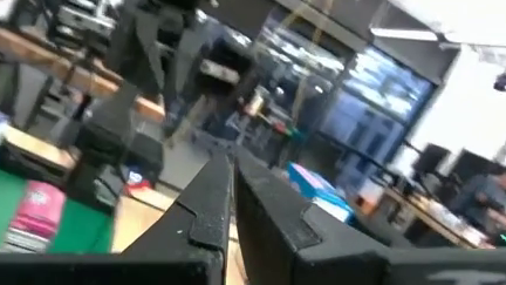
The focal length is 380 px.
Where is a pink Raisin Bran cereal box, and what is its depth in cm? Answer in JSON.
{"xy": [34, 225], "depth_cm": 34.4}
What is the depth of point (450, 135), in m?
4.431
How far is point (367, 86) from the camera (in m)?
4.659
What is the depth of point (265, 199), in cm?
7.7
